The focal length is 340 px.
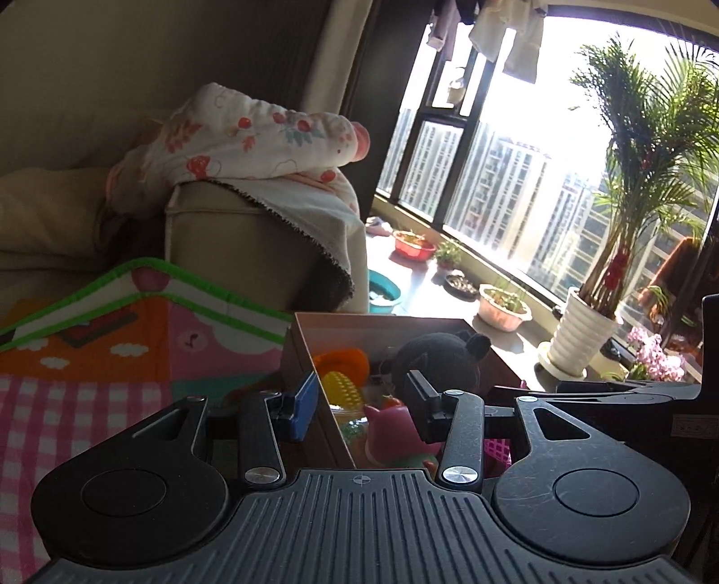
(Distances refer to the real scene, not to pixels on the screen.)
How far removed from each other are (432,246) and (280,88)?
6.481 feet

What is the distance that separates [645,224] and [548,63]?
1.312 metres

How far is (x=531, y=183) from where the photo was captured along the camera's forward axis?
210.3 centimetres

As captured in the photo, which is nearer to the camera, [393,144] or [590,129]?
[590,129]

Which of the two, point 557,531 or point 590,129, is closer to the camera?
point 557,531

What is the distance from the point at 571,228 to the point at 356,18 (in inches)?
76.91

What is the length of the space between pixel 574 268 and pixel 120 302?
92.21 inches

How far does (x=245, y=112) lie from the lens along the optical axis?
0.400m

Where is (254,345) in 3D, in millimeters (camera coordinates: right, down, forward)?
(-110, 50, 334)

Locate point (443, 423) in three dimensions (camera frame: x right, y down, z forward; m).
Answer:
(0.025, 0.039, 0.095)

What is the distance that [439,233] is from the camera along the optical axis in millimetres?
2650

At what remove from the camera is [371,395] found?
29.9cm

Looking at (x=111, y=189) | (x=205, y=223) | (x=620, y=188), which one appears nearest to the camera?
(x=205, y=223)

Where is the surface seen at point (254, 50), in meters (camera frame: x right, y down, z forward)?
(-0.363, -0.839, 0.880)

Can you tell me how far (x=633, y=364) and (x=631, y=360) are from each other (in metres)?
0.368

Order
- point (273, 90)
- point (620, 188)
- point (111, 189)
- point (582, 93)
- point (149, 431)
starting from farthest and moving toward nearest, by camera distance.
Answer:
point (582, 93), point (620, 188), point (273, 90), point (111, 189), point (149, 431)

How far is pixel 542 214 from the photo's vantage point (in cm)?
206.7

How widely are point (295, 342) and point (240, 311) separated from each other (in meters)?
0.132

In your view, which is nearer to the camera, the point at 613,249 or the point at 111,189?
the point at 111,189

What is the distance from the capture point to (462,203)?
2.651 meters

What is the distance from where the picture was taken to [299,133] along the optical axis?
427mm

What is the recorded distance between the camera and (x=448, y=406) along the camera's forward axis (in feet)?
0.327

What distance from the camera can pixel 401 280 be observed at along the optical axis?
2088 mm
